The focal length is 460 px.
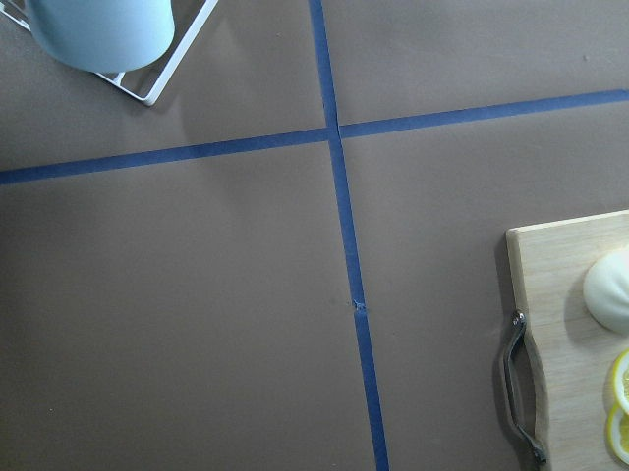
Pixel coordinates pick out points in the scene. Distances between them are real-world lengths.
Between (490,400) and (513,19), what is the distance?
0.963 ft

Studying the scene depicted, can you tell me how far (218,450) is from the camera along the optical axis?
33.5 cm

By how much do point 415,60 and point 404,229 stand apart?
0.421 feet

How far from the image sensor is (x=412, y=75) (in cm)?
34.6

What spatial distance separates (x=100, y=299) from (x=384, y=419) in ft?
0.74

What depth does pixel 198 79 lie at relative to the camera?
33.6 centimetres

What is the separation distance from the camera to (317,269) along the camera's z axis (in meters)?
0.34

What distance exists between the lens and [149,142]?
334mm

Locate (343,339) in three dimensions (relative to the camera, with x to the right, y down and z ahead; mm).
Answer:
(21, 76, 342)

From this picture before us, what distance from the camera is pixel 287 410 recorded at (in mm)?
339

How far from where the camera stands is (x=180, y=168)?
335 mm

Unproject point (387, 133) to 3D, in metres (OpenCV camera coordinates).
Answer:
(0.055, -0.079, 0.344)

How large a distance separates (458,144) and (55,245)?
0.31 meters

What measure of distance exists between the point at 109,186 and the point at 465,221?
26.5 centimetres

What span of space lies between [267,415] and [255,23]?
29.1 cm

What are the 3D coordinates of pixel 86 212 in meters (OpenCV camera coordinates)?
(-0.165, -0.019, 0.331)

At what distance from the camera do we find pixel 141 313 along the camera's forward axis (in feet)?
1.09

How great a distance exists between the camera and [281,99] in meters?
0.34
